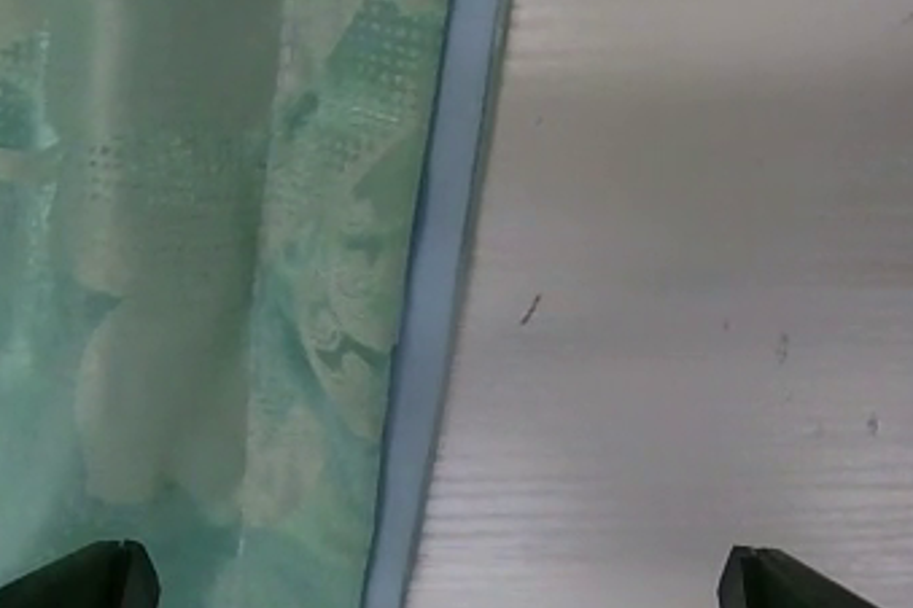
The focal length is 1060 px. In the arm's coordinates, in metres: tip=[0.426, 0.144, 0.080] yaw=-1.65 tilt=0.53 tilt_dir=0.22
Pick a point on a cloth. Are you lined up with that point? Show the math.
Cloth: at (9, 111)
Where the gripper would land: (497, 426)
Gap right in the image ≈ -0.091 m
Gap up in the image ≈ 0.058 m
Image right, in the arm's axes = (cos(yaw), sin(yaw)) = (cos(-1.65), sin(-1.65)) = (-0.079, -0.997)
Image up, in the arm's axes = (-sin(yaw), cos(yaw)) = (0.997, -0.079)
Move = gap right × image right + gap up × image up = -0.091 × (-0.079, -0.997) + 0.058 × (0.997, -0.079) = (0.065, 0.086) m
Goal = tip + move = (0.426, 0.144) + (0.065, 0.086) = (0.491, 0.230) m
Length of the move = √(0.065² + 0.086²) = 0.108 m
Lined up (within 0.02 m)? 0.108 ≥ 0.02, so no
